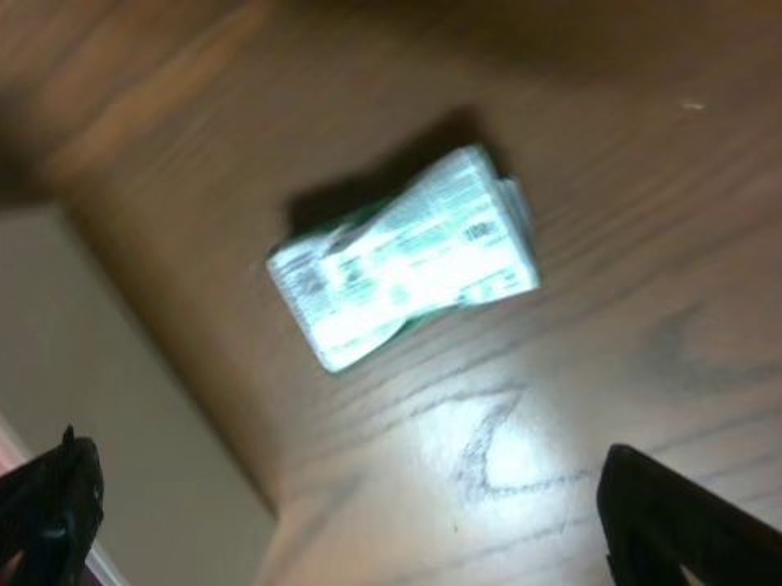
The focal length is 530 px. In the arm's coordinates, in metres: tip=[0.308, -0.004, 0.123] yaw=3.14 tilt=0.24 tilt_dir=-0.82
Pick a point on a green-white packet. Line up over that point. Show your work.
Green-white packet: at (435, 258)
Going straight down, the gripper lands at: (396, 316)
Offset right in the picture ≈ 0.014 m
Offset up in the picture ≈ 0.023 m
Picture right, in the arm's axes = (cos(yaw), sin(yaw)) = (cos(3.14), sin(3.14)) = (-1.000, 0.002)
Picture up, in the arm's axes = (-sin(yaw), cos(yaw)) = (-0.002, -1.000)
Move = offset right × picture right + offset up × picture up = 0.014 × (-1.000, 0.002) + 0.023 × (-0.002, -1.000) = (-0.014, -0.023) m
Target = tip + move = (0.308, -0.004) + (-0.014, -0.023) = (0.294, -0.027) m
Distance to move = √((-0.014)² + (-0.023)²) = 0.027 m
Already lined up (within 0.02 m)? 0.027 ≥ 0.02, so no
